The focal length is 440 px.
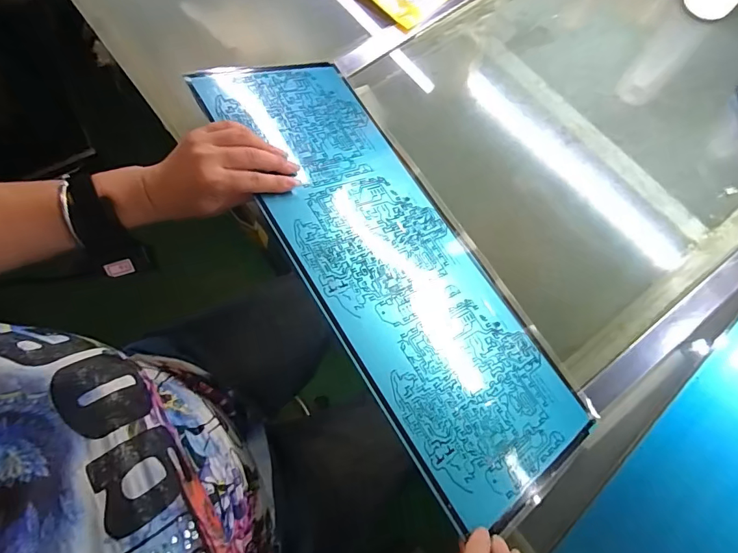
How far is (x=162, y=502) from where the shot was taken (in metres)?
0.233

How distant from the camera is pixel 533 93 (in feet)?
1.918

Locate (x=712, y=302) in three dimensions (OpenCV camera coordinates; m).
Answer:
(0.387, 0.030, 0.502)

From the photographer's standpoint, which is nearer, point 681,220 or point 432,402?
point 432,402

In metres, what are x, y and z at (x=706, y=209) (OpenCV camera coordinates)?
(0.409, -0.081, 0.540)

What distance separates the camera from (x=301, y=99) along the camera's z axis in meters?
0.524

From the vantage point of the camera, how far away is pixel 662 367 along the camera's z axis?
0.482 meters

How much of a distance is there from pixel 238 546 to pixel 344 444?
21.1 cm

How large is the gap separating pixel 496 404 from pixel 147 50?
2.090ft

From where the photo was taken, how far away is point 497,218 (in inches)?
21.08

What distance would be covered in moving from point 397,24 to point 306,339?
457mm

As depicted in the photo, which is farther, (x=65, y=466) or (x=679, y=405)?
(x=679, y=405)

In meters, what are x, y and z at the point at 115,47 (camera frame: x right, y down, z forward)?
(-0.348, -0.314, 0.601)

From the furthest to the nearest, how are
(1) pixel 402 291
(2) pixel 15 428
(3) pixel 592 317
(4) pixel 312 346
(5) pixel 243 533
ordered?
1. (4) pixel 312 346
2. (3) pixel 592 317
3. (1) pixel 402 291
4. (5) pixel 243 533
5. (2) pixel 15 428

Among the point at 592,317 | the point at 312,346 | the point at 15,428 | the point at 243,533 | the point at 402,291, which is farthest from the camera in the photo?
the point at 312,346

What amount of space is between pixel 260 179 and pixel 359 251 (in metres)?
0.119

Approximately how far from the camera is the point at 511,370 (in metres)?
0.448

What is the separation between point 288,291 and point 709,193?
558 millimetres

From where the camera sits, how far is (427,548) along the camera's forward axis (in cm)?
47.4

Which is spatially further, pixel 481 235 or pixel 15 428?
pixel 481 235

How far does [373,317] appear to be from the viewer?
0.416 m

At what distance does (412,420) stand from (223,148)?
301 mm

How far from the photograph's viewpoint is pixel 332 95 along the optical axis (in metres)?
0.550
